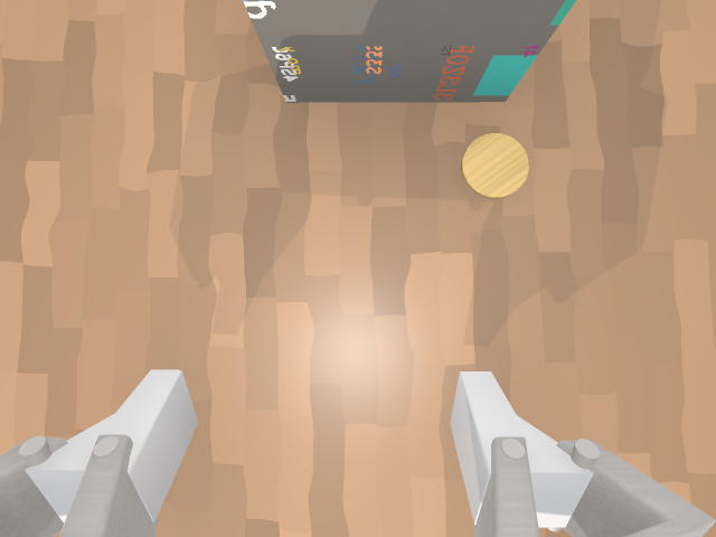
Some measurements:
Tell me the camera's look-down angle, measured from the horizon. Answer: 86°
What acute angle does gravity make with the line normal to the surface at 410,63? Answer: 90°
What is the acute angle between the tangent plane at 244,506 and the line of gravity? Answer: 90°
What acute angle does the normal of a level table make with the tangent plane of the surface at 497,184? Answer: 90°
